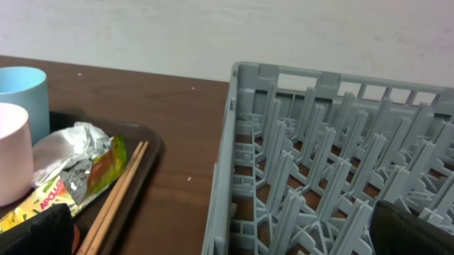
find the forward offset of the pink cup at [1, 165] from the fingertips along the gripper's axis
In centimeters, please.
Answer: Roughly 13.7 cm
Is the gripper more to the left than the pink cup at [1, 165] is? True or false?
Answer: False
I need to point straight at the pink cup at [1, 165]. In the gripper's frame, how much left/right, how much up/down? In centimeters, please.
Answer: 19.2 cm to the left / 6.8 cm down
